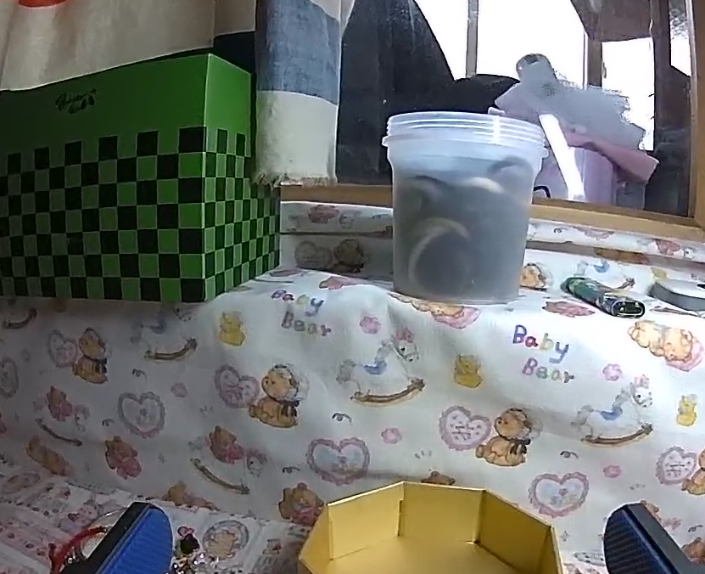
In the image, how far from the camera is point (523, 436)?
270 mm

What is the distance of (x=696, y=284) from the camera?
0.31 m

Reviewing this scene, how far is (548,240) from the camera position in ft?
1.19

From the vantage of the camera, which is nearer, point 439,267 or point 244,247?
point 439,267

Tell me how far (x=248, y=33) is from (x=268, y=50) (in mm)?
88

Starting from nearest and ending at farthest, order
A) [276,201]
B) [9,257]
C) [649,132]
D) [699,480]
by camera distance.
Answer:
[699,480]
[9,257]
[276,201]
[649,132]

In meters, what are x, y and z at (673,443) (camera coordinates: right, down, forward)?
(0.182, 0.084, 0.245)

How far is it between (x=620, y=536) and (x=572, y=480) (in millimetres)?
204

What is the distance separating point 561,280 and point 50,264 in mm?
339

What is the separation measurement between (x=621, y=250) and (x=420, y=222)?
0.576ft

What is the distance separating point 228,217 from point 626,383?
0.24 meters

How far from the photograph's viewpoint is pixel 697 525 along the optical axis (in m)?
0.25

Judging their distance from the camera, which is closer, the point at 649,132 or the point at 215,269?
the point at 215,269

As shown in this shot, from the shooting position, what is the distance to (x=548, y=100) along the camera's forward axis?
1.434 ft

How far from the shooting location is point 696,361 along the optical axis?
0.24m

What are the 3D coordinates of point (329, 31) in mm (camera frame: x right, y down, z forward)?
(-18, -172, 320)

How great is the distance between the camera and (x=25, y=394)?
0.32 meters

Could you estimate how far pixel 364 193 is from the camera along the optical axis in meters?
0.42

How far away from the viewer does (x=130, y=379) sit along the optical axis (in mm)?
307

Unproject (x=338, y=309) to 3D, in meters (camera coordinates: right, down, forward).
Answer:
(-0.008, 0.012, 0.278)

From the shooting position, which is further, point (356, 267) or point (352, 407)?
point (356, 267)

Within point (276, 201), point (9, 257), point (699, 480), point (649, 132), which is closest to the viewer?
point (699, 480)

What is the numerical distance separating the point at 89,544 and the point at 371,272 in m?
0.27
